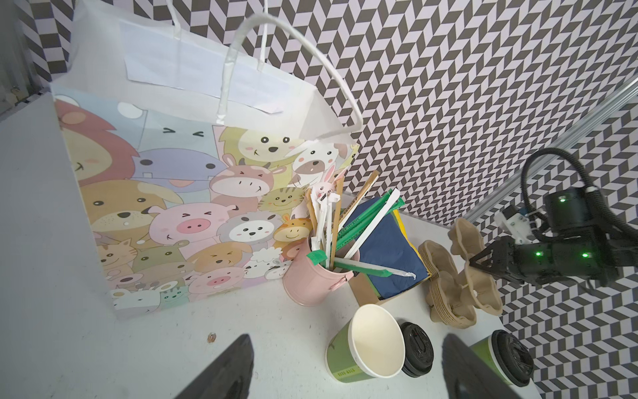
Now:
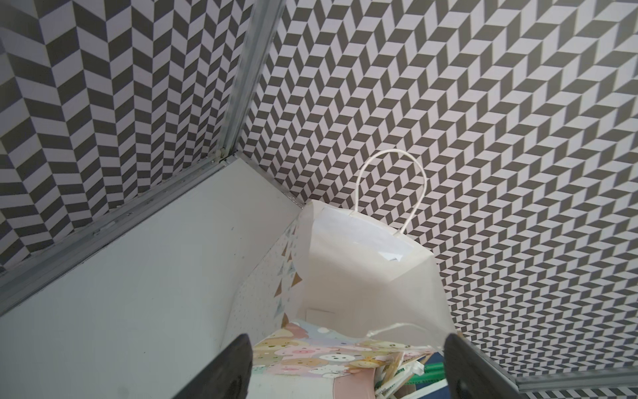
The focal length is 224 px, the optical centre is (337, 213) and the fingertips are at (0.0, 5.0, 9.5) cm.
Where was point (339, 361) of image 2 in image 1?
[260, 238]
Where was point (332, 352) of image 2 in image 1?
[234, 218]
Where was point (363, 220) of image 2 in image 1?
[203, 49]
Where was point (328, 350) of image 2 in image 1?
[224, 212]
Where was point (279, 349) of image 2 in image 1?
[147, 223]
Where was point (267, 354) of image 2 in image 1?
[147, 247]
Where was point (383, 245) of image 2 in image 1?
[254, 93]
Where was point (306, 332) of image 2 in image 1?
[115, 129]
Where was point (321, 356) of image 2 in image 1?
[230, 234]
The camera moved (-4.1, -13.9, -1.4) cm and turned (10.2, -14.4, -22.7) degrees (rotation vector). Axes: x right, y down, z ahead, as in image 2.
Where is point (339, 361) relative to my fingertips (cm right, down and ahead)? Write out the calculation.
In image 1: (260, 238)
Lens distortion: small, but non-square pixels can throw off triangulation
Estimated depth ~ 29.3 cm
Right of the camera ~ 0.1 cm
Down from the camera ~ 18.0 cm
Offset = (right, down, depth) - fingertips = (0.1, 18.0, 29.3) - (0.0, 5.0, 9.5) = (0.1, 13.0, 19.8) cm
Would closing now pinch that exact spot? no
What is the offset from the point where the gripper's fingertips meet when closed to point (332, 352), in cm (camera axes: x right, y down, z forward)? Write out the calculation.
In image 1: (234, 218)
Lens distortion: small
With the camera's turn undone = (234, 218) rotated by (-10.2, 14.4, 22.7) degrees = (293, 229)
Disparity in y = 229 - 352 = -123 px
Pixels from centre = 229 - 213 = 16 px
Depth = (focal length * move down - pixels from centre * move ahead) / disparity = (224 * (-13.9) - 16 * (-1.4)) / (-123) = (-3113.6 - (-22.4)) / (-123) = -3091.2 / (-123) = 25.1 cm
Right of the camera ~ -0.8 cm
Down from the camera ~ 14.5 cm
Offset = (right, down, depth) - fingertips = (-0.8, 14.5, 25.1) - (0.0, 5.0, 9.5) = (-0.8, 9.5, 15.6) cm
Would closing now pinch that exact spot? no
